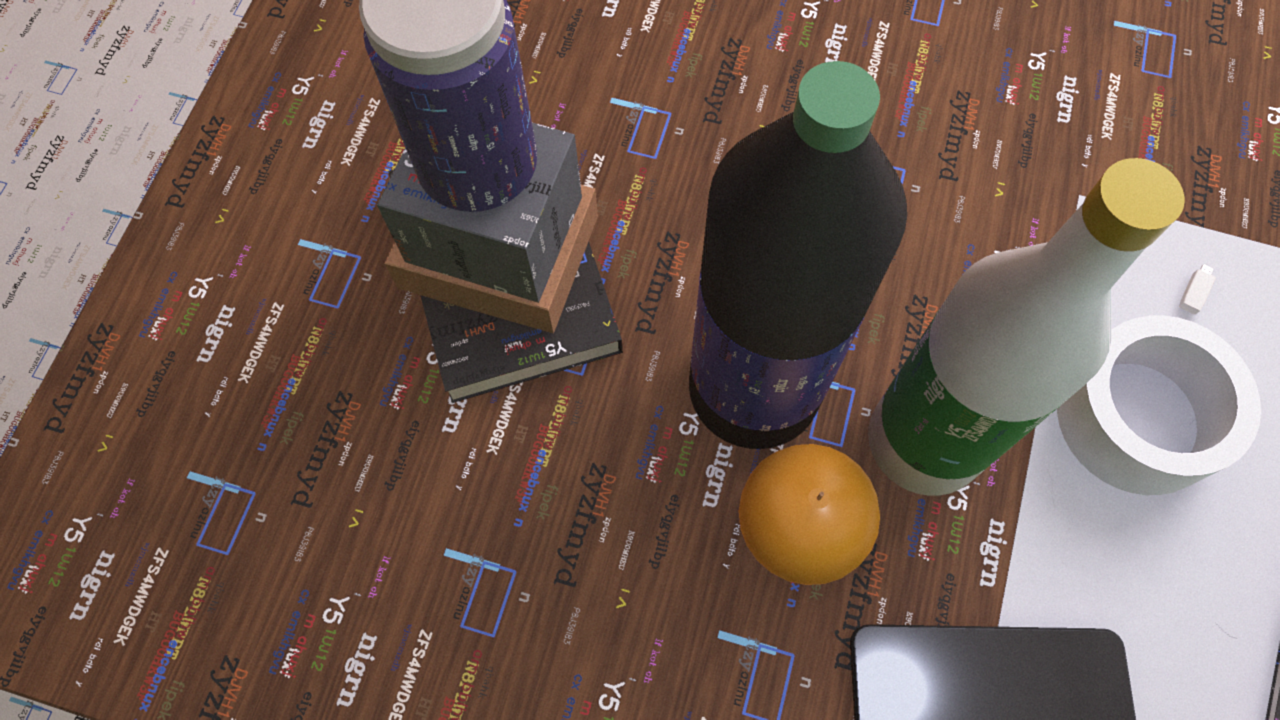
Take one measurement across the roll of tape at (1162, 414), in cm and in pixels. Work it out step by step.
True span ≈ 11.2 cm
Opposite edges: (1113, 485), (1217, 335)
Span in pixels = √((1217 - 1113)² + (485 - 335)²) = 183 px
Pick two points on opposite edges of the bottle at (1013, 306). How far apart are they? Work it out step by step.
True span ≈ 7.4 cm
Opposite edges: (976, 263), (1082, 386)
Span in pixels = √((1082 - 976)² + (386 - 263)²) = 162 px
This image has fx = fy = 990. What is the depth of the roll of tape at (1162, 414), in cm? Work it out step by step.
Distance = focal length · true span / span in pixels = 990 · 11.2 / 183 = 60.6 cm
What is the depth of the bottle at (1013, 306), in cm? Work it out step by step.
Distance = focal length · true span / span in pixels = 990 · 7.4 / 162 = 45.2 cm
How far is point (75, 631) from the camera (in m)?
0.601
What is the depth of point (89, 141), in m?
1.687
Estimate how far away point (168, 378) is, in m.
0.661
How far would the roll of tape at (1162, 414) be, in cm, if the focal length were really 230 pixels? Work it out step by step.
Distance = focal length · true span / span in pixels = 230 · 11.2 / 183 = 14.1 cm
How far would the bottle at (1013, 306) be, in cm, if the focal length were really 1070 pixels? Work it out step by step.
Distance = focal length · true span / span in pixels = 1070 · 7.4 / 162 = 48.9 cm
